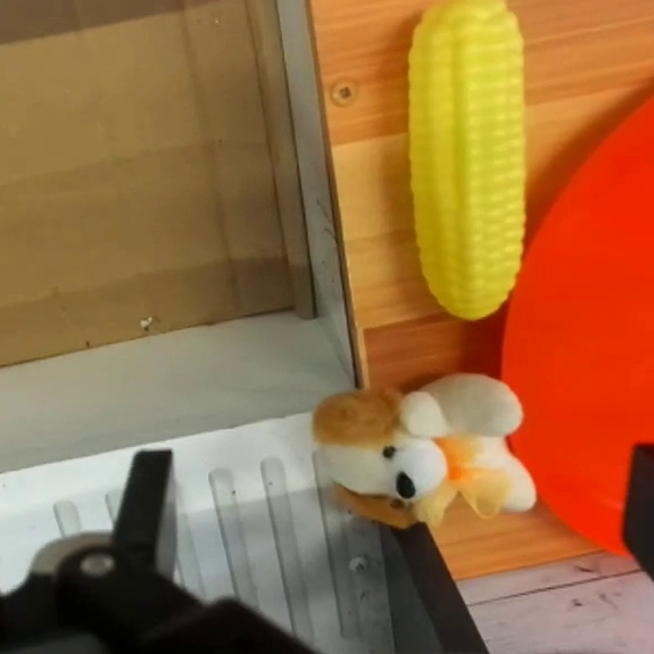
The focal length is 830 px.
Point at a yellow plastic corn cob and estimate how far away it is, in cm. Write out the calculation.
Pixel: (468, 68)
Edge pixels: (410, 155), (523, 153)
Size in pixels = sqrt((523 - 410)^2 + (155 - 153)^2) = 113 px
Real size ≈ 3.0 cm
Distance = focal length * real size / size in pixels = 830 * 3.0 / 113 = 22.0 cm
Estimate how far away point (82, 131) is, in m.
0.333
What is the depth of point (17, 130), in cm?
33.0
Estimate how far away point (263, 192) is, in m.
0.349
